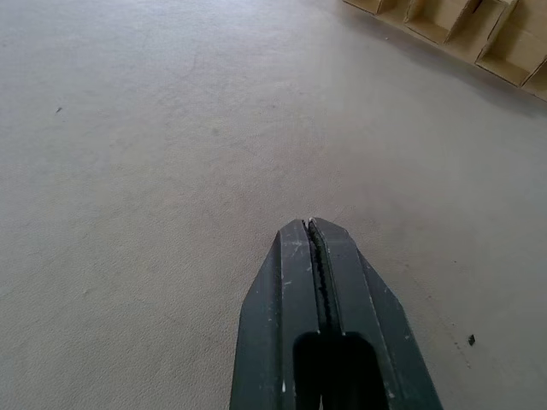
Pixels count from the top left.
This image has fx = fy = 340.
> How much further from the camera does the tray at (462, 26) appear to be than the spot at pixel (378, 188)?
54mm
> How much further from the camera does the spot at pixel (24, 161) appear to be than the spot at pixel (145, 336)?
29mm
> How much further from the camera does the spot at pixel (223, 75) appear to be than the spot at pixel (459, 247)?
42mm
